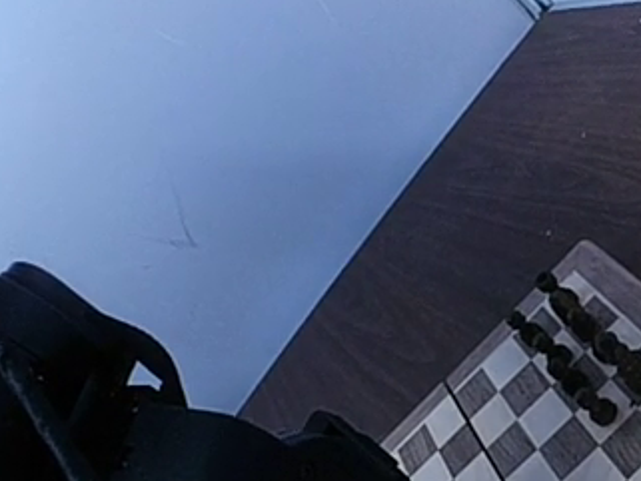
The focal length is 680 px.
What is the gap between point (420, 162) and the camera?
0.840 m

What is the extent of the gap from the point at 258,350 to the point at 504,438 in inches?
18.21

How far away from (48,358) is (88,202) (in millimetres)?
568

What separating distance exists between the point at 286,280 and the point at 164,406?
62.2cm

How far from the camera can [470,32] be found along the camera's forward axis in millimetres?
832

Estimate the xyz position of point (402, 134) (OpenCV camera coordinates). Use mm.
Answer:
(100, -131, 826)

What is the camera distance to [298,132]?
78.9 centimetres

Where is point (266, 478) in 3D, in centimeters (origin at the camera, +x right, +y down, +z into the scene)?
(-1.5, 5.9, 16.4)

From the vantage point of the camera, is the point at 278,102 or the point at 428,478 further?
the point at 278,102

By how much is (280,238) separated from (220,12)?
271 mm

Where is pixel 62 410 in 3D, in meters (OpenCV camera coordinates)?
(-0.082, 0.051, 0.198)

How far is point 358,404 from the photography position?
593mm

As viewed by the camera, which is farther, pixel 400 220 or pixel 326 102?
pixel 326 102

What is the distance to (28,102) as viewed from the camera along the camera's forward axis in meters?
0.687

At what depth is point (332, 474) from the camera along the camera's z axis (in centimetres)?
17.9

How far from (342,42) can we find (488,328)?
1.380ft

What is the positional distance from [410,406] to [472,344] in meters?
0.071

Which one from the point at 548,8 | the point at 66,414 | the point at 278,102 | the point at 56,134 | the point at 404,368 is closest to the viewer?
the point at 66,414

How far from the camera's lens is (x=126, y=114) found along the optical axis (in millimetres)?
724

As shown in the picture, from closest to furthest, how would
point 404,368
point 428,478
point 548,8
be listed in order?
point 428,478 → point 404,368 → point 548,8

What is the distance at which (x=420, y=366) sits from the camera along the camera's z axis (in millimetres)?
553

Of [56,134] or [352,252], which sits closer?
[56,134]

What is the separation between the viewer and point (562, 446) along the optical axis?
35.7cm
